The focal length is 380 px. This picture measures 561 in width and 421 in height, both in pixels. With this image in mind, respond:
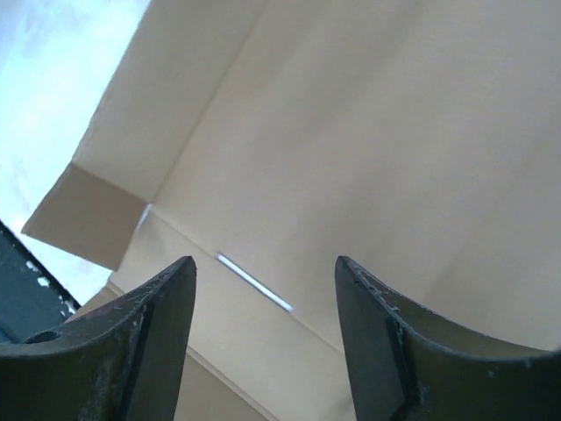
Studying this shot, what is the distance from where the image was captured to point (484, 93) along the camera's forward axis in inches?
8.33

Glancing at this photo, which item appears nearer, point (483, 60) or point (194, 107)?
point (483, 60)

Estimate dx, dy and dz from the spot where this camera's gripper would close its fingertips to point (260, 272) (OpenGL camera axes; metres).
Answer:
(-0.007, -0.019, -0.098)

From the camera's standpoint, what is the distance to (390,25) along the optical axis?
0.736 ft

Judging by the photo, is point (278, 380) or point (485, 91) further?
point (278, 380)

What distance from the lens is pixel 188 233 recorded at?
26.0 cm

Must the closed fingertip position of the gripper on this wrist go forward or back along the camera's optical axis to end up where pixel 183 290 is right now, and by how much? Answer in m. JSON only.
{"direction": "back", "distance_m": 0.026}

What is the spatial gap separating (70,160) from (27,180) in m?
0.05

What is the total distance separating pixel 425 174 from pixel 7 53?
0.33 metres

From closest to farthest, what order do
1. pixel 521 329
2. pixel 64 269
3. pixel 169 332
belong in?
pixel 169 332, pixel 521 329, pixel 64 269

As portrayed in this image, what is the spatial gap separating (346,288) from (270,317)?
129mm

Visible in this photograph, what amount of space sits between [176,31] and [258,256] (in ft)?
0.54

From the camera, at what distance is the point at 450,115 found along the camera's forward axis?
0.22 metres

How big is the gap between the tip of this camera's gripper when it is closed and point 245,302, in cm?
10.9

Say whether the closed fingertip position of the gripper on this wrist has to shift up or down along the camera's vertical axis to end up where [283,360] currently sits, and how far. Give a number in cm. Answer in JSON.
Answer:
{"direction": "down", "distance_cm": 7.5}

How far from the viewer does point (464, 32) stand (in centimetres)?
21.4

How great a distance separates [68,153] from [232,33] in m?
0.15

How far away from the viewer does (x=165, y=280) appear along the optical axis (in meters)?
0.11

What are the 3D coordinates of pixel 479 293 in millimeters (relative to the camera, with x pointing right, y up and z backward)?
(112, -47, -213)

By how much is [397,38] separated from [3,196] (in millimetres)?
319

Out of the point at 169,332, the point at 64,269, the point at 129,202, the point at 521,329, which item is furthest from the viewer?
the point at 64,269

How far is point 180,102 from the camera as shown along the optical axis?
261 millimetres

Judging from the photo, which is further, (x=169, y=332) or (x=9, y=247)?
(x=9, y=247)

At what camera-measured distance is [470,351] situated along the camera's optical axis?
0.06 metres

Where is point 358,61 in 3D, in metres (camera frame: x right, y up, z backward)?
(0.047, 0.090, -0.229)

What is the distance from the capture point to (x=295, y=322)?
24.0 centimetres

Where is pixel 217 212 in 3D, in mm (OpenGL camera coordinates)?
(-42, -2, -254)
